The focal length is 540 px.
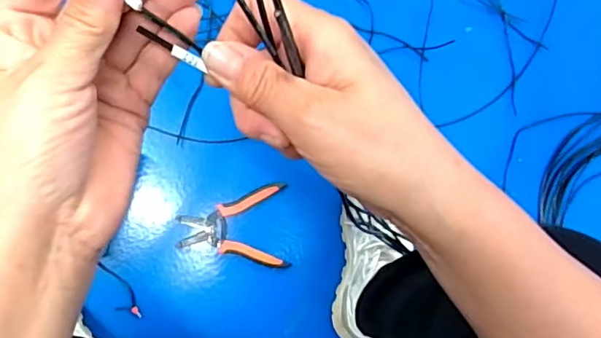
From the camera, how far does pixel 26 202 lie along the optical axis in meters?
0.206

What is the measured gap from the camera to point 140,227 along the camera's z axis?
740 millimetres

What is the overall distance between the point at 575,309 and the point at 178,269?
581 millimetres

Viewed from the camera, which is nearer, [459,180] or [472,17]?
[459,180]

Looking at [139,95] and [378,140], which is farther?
[139,95]

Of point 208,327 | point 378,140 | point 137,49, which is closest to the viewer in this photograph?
point 378,140

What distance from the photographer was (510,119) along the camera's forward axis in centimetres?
80.6

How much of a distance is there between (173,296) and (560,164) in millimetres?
611

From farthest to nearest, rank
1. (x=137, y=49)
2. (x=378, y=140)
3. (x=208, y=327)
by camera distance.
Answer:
(x=208, y=327) > (x=137, y=49) > (x=378, y=140)

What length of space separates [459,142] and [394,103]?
1.939 ft

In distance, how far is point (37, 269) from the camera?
0.217 m

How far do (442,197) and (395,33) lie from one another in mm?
595

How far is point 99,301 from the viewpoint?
2.353 ft

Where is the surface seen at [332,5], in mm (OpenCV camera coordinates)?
(46, -238, 781)

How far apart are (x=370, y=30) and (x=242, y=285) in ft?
1.341

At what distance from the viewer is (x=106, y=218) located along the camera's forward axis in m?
0.233

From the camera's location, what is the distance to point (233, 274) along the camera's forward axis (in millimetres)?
752

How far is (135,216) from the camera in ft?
2.429

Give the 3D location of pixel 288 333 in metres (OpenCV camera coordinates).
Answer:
(-0.017, 0.232, 0.756)

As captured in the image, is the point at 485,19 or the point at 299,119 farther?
the point at 485,19

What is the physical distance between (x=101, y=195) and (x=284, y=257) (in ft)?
1.759

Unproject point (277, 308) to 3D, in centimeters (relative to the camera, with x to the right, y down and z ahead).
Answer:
(-3.2, 19.7, 75.7)

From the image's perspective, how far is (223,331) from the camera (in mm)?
746
